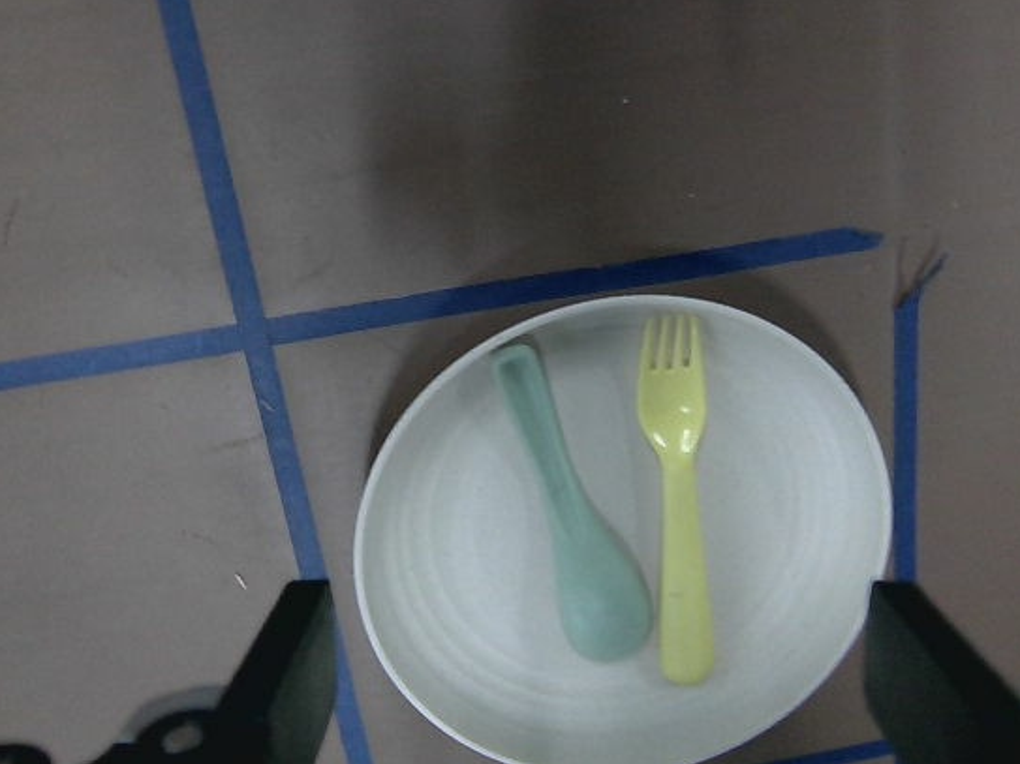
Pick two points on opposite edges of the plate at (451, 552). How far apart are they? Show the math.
Physical size ≈ 20.1 cm
Edges: (357, 532), (889, 532)
Size in pixels = 889 − 357 = 532 px
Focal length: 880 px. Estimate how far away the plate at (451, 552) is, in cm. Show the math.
Distance from the camera = focal length × physical size / size in pixels = 880 × 20.1 / 532 = 33.2 cm
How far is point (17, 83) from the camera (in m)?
0.28
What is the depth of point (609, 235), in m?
0.32
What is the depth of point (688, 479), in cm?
33.6
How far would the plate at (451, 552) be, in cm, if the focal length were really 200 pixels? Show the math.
Distance from the camera = focal length × physical size / size in pixels = 200 × 20.1 / 532 = 7.6 cm
